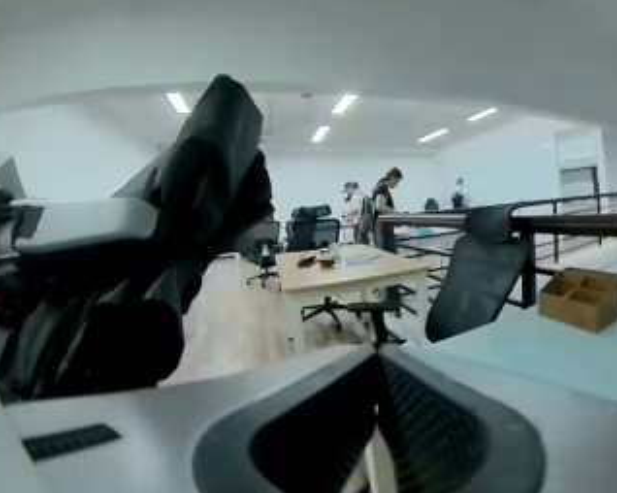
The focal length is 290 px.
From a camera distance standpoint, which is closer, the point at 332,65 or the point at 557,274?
the point at 557,274

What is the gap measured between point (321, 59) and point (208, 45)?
92.4 centimetres

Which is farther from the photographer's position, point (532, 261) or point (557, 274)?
point (532, 261)

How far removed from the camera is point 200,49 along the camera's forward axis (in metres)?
2.03

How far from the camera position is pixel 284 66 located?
6.973 ft

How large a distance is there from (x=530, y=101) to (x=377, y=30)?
6.513 feet

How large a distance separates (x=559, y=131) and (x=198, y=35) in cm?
545.8

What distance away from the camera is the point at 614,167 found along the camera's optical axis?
3.12 meters

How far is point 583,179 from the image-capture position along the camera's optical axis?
11.524 ft

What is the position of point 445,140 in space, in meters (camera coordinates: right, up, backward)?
(2.502, 1.958, -4.773)

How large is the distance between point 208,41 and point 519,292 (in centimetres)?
273.1

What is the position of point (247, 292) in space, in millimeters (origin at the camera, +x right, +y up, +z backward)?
(-883, -657, -4339)

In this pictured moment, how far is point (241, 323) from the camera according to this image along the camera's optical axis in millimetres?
3170

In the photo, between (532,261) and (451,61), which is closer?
(532,261)

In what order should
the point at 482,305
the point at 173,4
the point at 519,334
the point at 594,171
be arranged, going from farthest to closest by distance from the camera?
the point at 594,171 → the point at 173,4 → the point at 482,305 → the point at 519,334

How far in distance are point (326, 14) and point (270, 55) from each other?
63.5cm

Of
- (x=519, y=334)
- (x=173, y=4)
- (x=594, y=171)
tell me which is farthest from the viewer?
(x=594, y=171)

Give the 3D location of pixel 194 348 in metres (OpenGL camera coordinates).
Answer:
(-1.042, -0.924, -2.674)

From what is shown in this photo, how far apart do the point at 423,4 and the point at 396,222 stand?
2171mm

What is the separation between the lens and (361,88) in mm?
2225

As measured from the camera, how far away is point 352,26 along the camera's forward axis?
2.10 metres

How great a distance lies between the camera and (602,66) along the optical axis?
2251 mm

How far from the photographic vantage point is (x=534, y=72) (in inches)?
90.55
